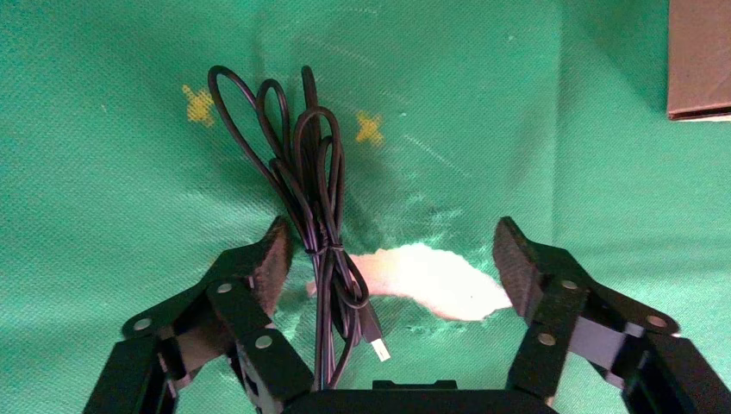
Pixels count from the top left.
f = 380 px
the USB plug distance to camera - 6.7in.
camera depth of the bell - Not in view.
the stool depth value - Not visible.
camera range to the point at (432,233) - 6.7in.
